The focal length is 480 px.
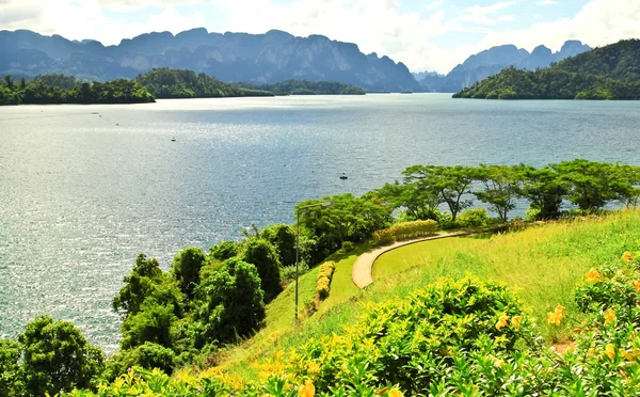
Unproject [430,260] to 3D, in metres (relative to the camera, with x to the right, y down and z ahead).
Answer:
(4.94, 2.79, 21.55)

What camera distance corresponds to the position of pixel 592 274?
7.45 metres

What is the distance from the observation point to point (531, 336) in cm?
673

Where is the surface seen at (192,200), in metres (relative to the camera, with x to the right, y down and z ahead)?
(-16.85, 0.21, 63.69)

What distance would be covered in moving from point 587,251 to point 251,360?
11.7 m

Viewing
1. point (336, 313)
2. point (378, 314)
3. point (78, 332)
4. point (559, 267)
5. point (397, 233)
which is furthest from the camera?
point (397, 233)

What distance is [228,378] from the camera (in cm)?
648

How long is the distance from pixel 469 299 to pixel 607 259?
255 inches

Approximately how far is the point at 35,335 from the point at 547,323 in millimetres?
22154

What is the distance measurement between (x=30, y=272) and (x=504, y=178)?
45.2m

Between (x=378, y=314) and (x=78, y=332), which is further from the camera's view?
(x=78, y=332)

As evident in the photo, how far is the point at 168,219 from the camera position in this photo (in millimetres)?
55531

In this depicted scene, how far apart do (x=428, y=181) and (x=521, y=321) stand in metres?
45.4

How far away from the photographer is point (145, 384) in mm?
6461

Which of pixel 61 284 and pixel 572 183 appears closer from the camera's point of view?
pixel 61 284

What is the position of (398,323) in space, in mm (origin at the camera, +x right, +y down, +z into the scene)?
(1184, 1893, 7277)

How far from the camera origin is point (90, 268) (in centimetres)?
4216

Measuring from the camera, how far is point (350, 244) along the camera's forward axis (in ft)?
135

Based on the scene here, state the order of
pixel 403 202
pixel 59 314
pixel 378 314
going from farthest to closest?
pixel 403 202
pixel 59 314
pixel 378 314

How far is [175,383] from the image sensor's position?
652 centimetres

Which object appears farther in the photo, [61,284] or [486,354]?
[61,284]

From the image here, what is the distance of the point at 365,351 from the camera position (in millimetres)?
6430

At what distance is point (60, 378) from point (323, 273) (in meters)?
16.8
